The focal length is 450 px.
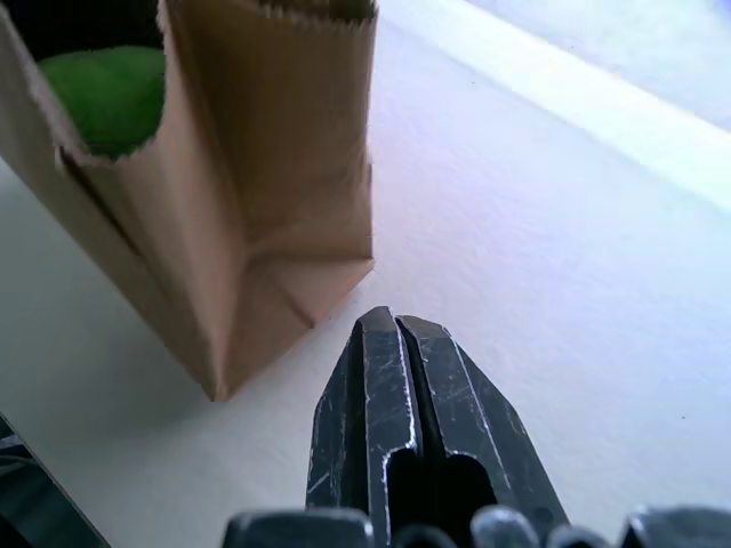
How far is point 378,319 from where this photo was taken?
8.3 cm

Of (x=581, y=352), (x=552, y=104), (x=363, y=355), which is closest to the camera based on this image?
(x=363, y=355)

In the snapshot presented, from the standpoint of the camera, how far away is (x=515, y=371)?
0.179 metres

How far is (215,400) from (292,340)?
0.116ft

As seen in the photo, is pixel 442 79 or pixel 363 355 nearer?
pixel 363 355

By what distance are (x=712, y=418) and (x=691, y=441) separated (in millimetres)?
14

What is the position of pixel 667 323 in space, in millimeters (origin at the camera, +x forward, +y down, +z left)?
(192, 21, -133)

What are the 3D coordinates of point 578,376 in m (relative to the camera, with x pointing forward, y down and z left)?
(0.179, 0.041, -0.088)

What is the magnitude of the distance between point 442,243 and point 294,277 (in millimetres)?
73

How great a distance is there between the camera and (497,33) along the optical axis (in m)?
0.281

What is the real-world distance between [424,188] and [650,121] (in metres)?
0.141

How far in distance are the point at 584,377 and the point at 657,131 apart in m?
0.157

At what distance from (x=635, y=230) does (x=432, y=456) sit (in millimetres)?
203

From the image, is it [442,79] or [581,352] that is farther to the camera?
[442,79]

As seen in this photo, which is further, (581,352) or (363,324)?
(581,352)

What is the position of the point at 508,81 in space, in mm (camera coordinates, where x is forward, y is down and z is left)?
(263, -113, -88)

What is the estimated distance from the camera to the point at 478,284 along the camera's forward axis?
0.197m

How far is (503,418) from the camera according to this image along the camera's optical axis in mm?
65

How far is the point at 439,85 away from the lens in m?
0.260

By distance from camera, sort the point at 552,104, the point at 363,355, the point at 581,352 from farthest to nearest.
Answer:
the point at 552,104
the point at 581,352
the point at 363,355

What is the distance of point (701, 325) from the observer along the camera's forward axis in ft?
0.628

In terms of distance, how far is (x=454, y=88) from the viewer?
0.852 ft

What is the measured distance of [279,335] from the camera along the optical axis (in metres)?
0.171
